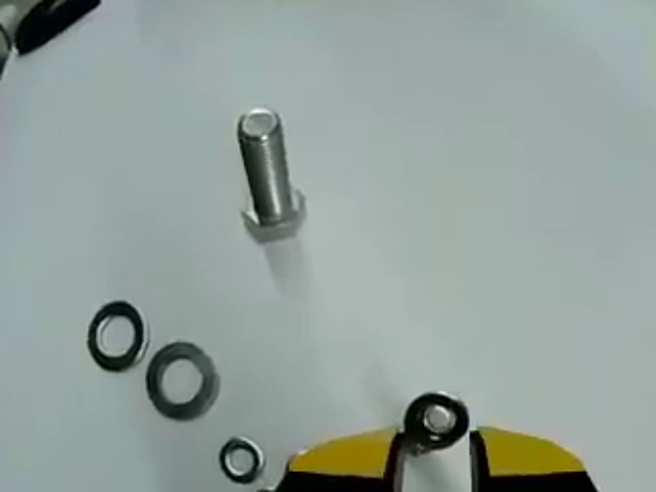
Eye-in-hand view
how far between pixel (363, 462) and pixel (466, 158)
Use cm.
20.6 cm
Is it the case that the threaded stud at (265, 173) lies farther from the camera than the plain white table at (593, 160)? (Y/N)
N
How far back from the lens is pixel (626, 460) in cm?
15.2 cm
Given pixel (363, 462) and pixel (349, 247), return the one closer to the camera.
pixel (363, 462)
I wonder if pixel (353, 93) is further away from the camera than pixel (244, 296). (Y/N)
Y
